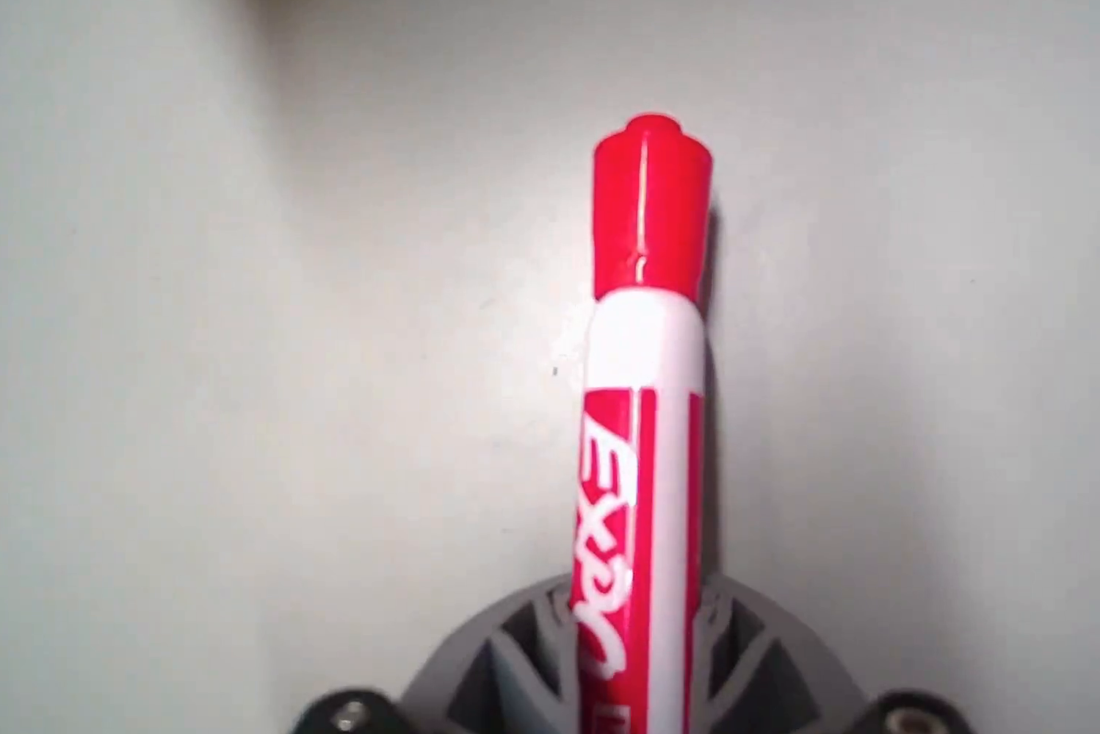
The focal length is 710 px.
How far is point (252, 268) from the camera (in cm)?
12.9
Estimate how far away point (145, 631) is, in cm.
12.7
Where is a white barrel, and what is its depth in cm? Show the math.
Position in the image: (670, 574)
Edges: (572, 550), (703, 557)
Size in the image = sqrt((703 - 572)**2 + (557 - 550)**2) = 131 px
Real size ~ 1.8 cm
Distance from the camera = focal length * real size / size in the image = 710 * 1.8 / 131 = 9.8 cm
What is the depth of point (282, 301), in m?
0.127
